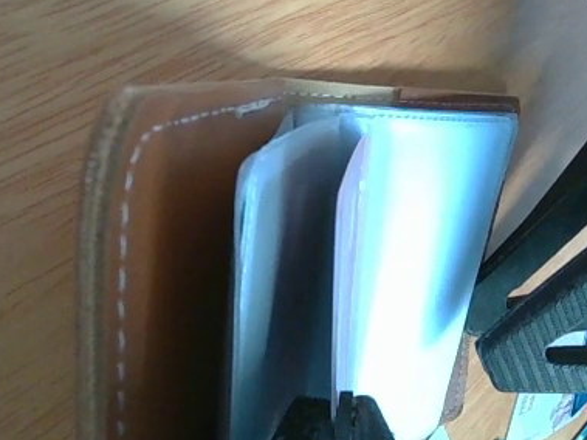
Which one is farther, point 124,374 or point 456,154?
point 456,154

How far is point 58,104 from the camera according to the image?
0.09m

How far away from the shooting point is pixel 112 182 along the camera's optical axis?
0.255 feet

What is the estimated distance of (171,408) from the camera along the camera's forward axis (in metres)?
0.09

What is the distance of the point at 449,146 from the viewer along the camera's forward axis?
13.5cm

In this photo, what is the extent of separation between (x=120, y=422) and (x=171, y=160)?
0.115 ft

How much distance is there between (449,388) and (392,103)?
3.66 inches

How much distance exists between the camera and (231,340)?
0.287 ft

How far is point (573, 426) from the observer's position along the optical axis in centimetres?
30.5

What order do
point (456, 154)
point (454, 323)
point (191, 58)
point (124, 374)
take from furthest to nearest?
point (454, 323)
point (456, 154)
point (191, 58)
point (124, 374)

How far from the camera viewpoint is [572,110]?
0.669 ft

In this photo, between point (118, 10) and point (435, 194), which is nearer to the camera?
point (118, 10)

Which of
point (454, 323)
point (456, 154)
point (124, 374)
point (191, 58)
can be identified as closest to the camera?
point (124, 374)

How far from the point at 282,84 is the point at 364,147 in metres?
0.02

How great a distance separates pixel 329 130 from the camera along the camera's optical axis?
0.334 ft

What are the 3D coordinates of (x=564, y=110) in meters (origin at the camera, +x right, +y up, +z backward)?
(0.092, 0.037, -0.199)

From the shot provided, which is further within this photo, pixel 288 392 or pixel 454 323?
pixel 454 323

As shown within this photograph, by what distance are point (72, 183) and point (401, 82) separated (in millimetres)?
78

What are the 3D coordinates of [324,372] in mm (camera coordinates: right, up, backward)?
(6, -27, -106)

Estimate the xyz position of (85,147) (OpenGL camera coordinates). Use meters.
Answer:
(-0.031, 0.011, -0.094)

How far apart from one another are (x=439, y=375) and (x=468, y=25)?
94 millimetres

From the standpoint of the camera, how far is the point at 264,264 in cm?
8.9

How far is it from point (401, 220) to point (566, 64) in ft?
0.33
